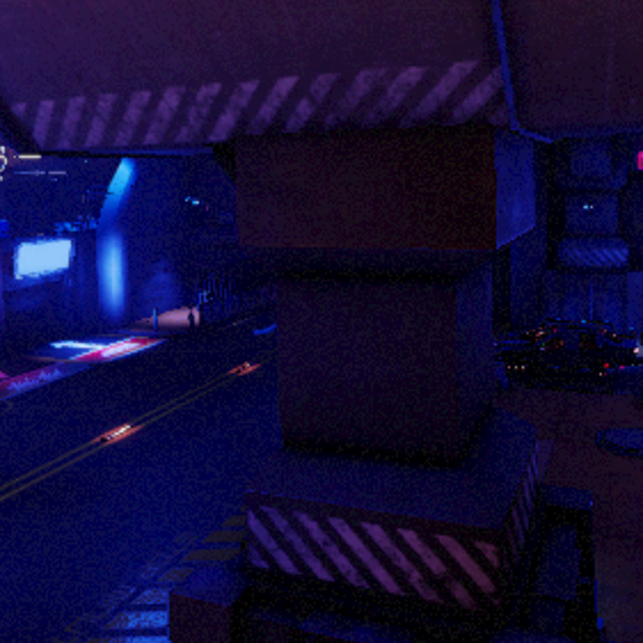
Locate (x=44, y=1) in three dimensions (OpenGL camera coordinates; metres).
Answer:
(-2.64, 3.06, -6.60)

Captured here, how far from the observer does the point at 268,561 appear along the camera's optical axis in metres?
8.31

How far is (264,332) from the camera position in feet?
115

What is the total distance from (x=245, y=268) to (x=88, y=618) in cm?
2885

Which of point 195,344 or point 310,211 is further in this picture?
point 195,344

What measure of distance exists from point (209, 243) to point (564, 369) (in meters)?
21.5

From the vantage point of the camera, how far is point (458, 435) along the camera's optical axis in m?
7.69

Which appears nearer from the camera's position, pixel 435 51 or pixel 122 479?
pixel 435 51

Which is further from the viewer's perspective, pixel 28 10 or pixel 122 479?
pixel 122 479

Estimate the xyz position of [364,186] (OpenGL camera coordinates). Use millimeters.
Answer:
(427, 1360, -7059)

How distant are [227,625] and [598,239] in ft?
89.9

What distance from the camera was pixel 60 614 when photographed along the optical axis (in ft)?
43.5

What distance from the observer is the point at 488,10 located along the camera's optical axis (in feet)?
18.0

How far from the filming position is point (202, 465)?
763 inches

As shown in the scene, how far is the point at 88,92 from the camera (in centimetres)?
752

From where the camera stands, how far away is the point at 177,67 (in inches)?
271

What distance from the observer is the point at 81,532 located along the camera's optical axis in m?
16.1

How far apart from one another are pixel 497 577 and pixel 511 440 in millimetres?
2048

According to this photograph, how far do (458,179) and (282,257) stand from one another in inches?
81.6

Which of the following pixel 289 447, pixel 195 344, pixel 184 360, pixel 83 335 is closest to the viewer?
pixel 289 447

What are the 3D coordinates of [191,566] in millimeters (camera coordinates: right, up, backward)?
(-2427, -4411, -14630)

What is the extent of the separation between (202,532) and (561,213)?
2411 centimetres

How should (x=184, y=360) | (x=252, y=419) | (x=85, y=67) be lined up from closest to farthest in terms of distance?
(x=85, y=67) < (x=252, y=419) < (x=184, y=360)
